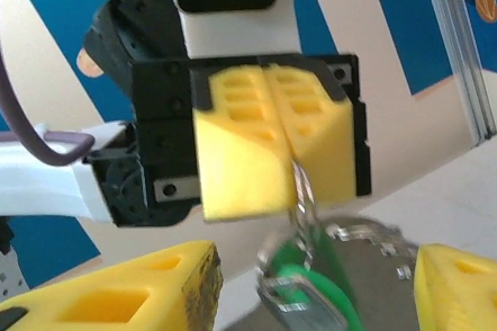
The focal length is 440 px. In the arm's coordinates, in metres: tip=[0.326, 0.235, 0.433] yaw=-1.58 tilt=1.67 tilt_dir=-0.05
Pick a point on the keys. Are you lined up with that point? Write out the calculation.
Keys: at (312, 315)
Going straight down, the gripper lands: below the image
Gap right in the image ≈ -0.009 m
Gap up in the image ≈ 0.007 m
Image right, in the arm's axes = (cos(yaw), sin(yaw)) = (cos(-1.58), sin(-1.58)) = (-0.009, -1.000)
Image up, in the arm's axes = (-sin(yaw), cos(yaw)) = (1.000, -0.009)
Move = gap right · image right + gap up · image up = -0.009 · (-0.009, -1.000) + 0.007 · (1.000, -0.009) = (0.007, 0.009) m
Target = tip + move = (0.326, 0.235) + (0.007, 0.009) = (0.333, 0.244) m
Length of the move = √(0.007² + 0.009²) = 0.011 m
Lined up (within 0.02 m)? 0.011 < 0.02, so yes
